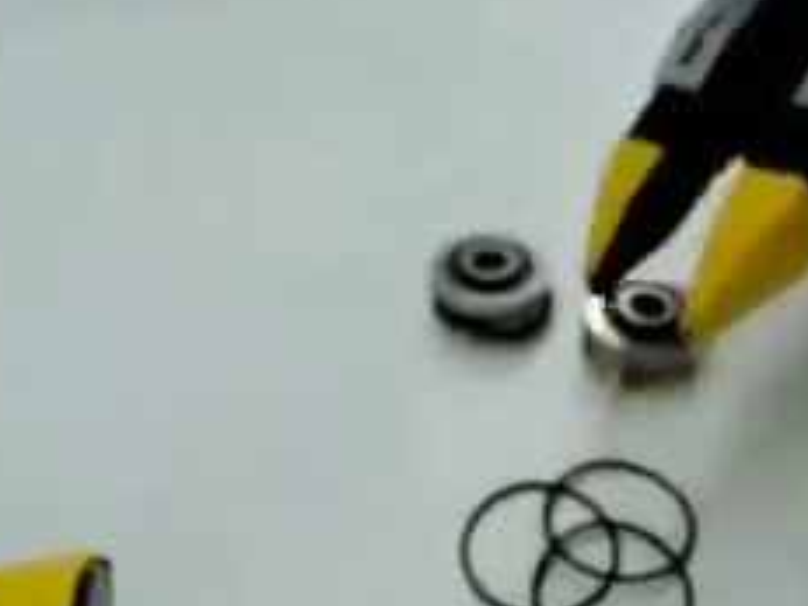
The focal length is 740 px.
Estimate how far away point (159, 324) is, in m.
0.260
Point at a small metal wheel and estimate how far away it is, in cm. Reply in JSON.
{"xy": [487, 285], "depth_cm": 25.2}
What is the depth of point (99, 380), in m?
0.236
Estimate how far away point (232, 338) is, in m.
0.255
